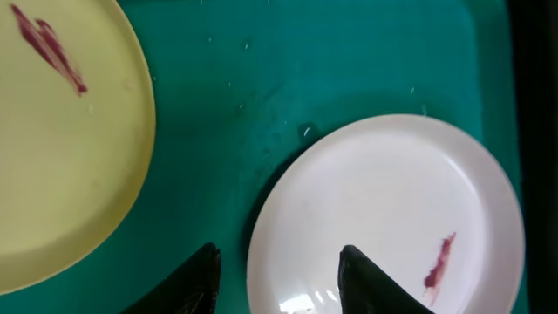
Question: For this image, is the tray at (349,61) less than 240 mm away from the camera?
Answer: Yes.

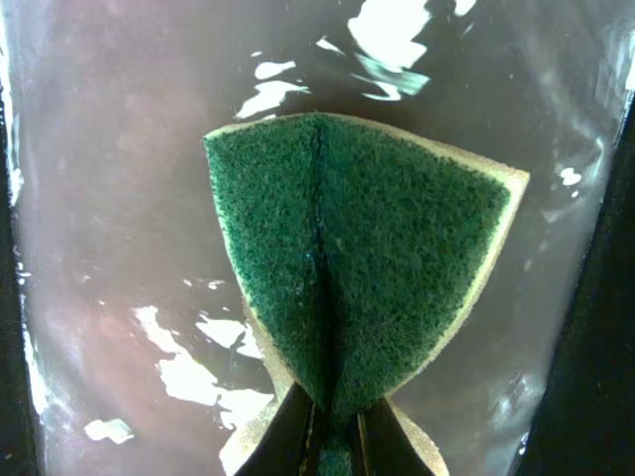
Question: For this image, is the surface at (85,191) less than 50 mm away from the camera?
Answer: No.

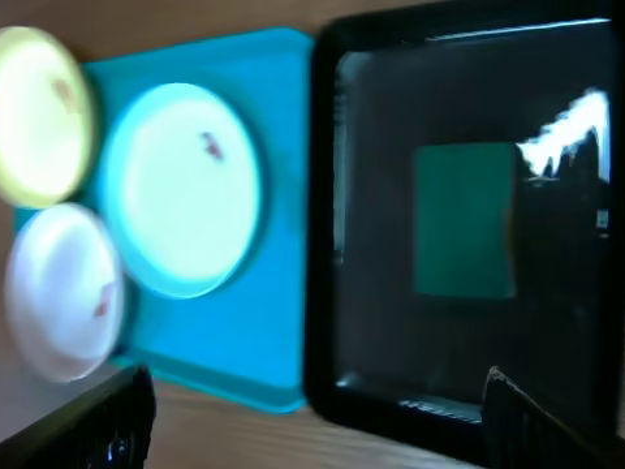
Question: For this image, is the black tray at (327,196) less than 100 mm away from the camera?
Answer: No.

